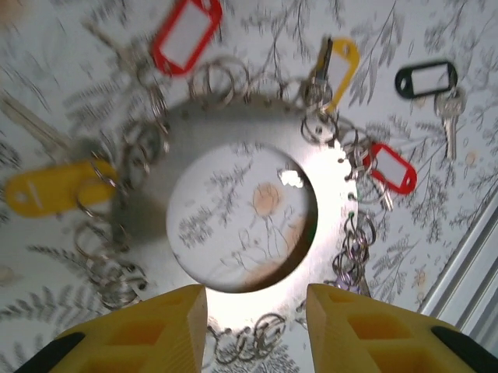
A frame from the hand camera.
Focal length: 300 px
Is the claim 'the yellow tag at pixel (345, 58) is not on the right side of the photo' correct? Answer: no
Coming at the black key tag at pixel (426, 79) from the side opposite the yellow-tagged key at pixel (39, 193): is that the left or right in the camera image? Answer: right
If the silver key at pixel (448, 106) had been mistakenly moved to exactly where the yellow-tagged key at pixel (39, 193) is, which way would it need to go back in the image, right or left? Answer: right
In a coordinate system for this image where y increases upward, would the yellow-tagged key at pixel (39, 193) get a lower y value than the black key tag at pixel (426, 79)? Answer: yes
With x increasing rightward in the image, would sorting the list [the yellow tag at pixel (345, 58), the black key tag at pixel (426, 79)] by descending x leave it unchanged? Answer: no
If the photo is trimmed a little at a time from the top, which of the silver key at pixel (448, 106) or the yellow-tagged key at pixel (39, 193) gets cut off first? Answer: the silver key
